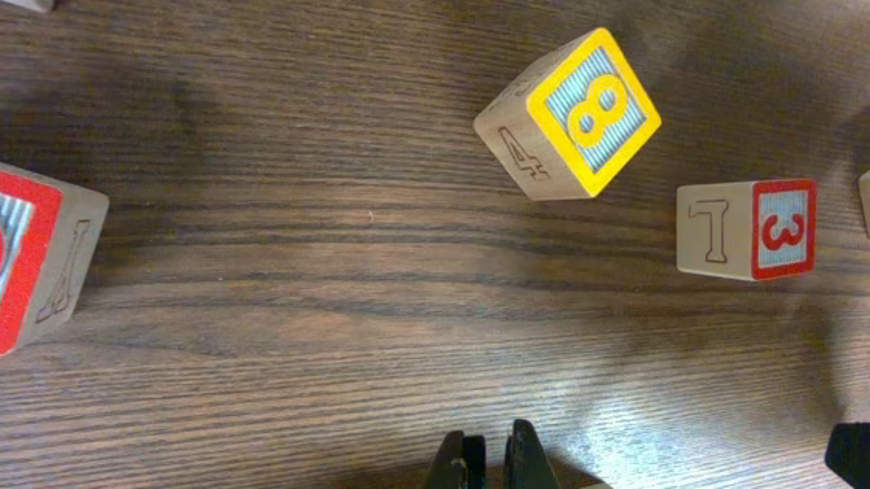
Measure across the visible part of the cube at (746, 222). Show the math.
Real size ≈ 2.9 cm
Edges: (746, 183), (746, 279)
Apparent size = 279 - 183 = 96 px
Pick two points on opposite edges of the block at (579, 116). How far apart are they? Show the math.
Real size ≈ 4.1 cm
Edges: (510, 172), (633, 73)
Apparent size = √((633 - 510)² + (172 - 73)²) = 158 px
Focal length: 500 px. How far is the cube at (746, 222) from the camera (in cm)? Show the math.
Distance from the camera = focal length × real size / apparent size = 500 × 2.9 / 96 = 15.1 cm
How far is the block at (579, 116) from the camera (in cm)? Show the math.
Distance from the camera = focal length × real size / apparent size = 500 × 4.1 / 158 = 13.0 cm
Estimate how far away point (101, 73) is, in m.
0.11
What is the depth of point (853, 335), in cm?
22.9
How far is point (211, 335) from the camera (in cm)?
12.2
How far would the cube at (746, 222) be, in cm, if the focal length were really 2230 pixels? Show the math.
Distance from the camera = focal length × real size / apparent size = 2230 × 2.9 / 96 = 67.4 cm
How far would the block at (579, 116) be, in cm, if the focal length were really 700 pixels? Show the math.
Distance from the camera = focal length × real size / apparent size = 700 × 4.1 / 158 = 18.2 cm
